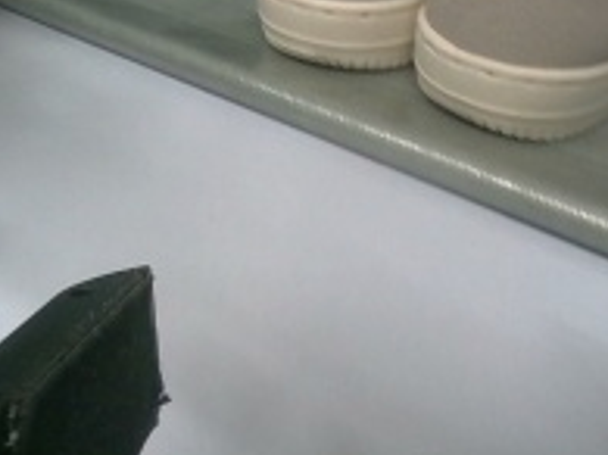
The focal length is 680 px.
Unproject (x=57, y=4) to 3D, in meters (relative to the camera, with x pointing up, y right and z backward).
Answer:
(0.077, -0.084, -0.247)

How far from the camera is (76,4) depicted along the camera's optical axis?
24.6 cm

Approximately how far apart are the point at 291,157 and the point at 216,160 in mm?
20

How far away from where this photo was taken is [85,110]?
8.23 inches

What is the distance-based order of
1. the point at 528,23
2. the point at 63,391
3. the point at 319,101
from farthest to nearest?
the point at 319,101 > the point at 528,23 > the point at 63,391

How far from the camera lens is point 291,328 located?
14.6cm

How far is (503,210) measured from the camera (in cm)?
16.6

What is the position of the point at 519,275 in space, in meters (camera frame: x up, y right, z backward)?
(-0.011, 0.050, -0.152)

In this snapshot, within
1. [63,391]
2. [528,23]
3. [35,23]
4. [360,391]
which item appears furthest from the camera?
[35,23]

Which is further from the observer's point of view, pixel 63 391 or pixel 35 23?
pixel 35 23

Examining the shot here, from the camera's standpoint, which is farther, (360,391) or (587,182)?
(587,182)

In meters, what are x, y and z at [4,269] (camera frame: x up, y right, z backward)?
(-0.010, -0.070, -0.165)

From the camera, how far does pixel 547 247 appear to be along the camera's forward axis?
0.518 feet

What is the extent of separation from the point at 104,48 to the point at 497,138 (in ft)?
0.435

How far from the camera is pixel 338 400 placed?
0.437 feet

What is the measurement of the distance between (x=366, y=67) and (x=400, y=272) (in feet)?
0.250

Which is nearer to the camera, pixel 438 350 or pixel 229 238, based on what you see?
pixel 438 350

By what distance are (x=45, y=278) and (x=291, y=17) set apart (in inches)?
3.92

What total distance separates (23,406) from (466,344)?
98mm

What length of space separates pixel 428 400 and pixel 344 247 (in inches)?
1.78

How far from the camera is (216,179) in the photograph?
0.183 m

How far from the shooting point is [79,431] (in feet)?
0.243

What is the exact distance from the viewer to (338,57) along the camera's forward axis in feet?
0.662
